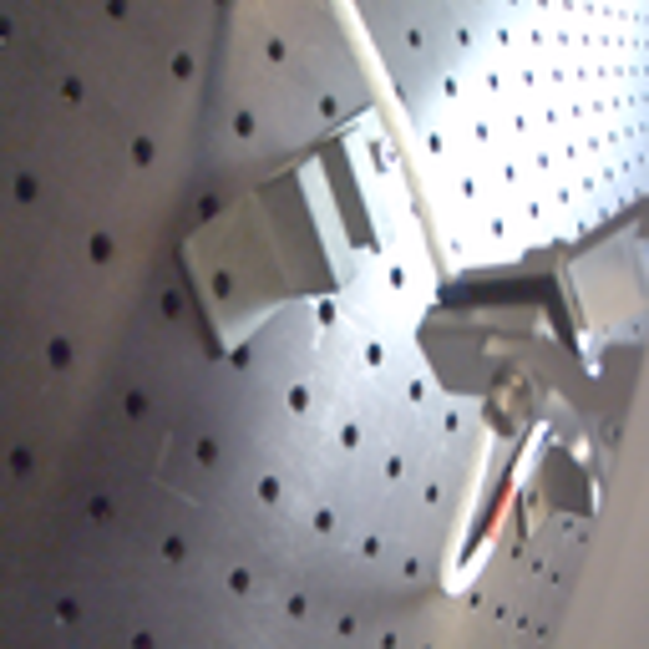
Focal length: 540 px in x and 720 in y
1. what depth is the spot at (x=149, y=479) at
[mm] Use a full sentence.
The spot at (x=149, y=479) lies at roughly 139 mm from the camera.
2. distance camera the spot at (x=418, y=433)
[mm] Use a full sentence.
The spot at (x=418, y=433) is at a depth of 200 mm.
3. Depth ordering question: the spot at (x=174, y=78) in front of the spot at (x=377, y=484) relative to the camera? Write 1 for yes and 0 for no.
1
